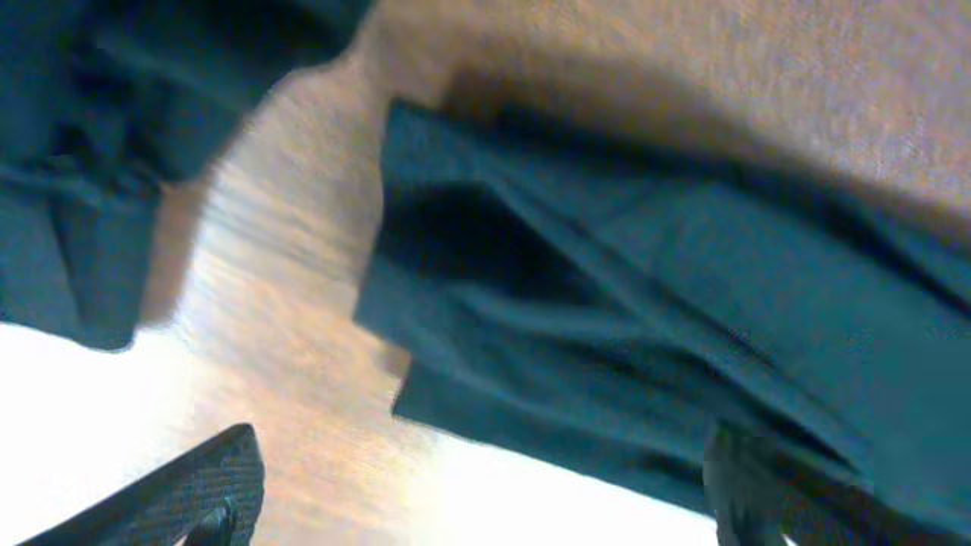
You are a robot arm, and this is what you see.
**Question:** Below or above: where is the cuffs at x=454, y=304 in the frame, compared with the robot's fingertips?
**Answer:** above

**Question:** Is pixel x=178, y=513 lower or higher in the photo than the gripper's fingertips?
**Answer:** lower

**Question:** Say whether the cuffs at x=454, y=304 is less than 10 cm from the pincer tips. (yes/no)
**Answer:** yes

